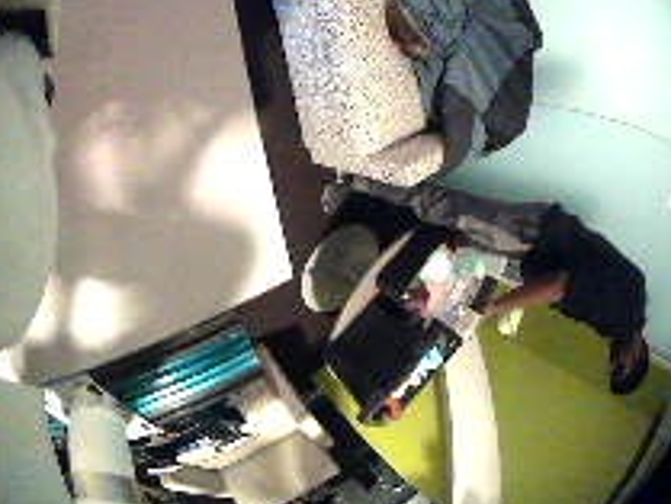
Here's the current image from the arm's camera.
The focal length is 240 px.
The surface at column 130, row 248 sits 16.2 centimetres from the camera.
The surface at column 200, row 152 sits 16.9 centimetres from the camera.
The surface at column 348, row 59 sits 53.9 centimetres from the camera.
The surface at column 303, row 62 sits 68.0 centimetres from the camera.
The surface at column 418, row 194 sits 103.0 centimetres from the camera.
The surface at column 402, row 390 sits 91.0 centimetres from the camera.
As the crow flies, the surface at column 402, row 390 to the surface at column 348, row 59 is 116.2 centimetres.
